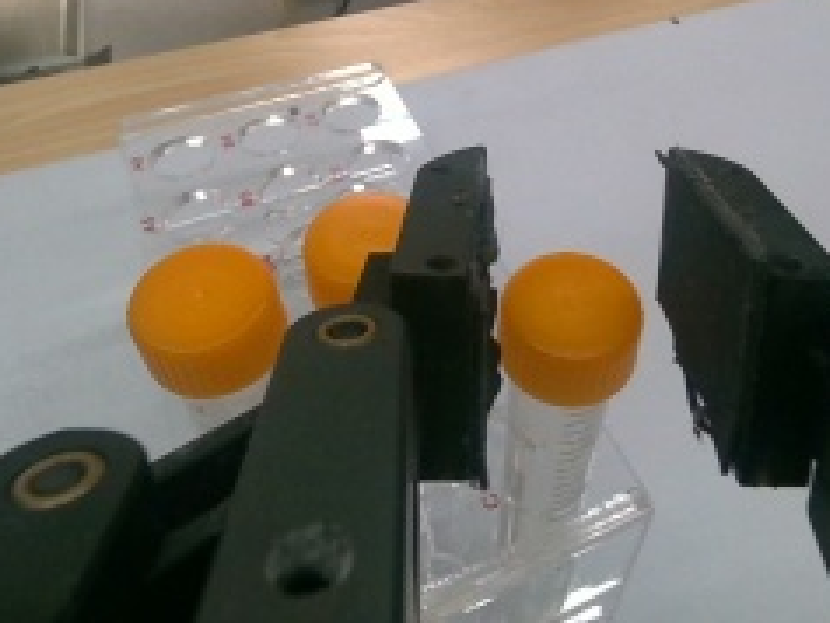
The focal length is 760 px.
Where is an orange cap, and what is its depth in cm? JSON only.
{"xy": [569, 299], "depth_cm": 9.3}
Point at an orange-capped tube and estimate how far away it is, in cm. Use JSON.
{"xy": [355, 229], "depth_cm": 10.6}
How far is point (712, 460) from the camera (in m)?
0.221
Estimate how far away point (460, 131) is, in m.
0.329
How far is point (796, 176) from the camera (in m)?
0.311
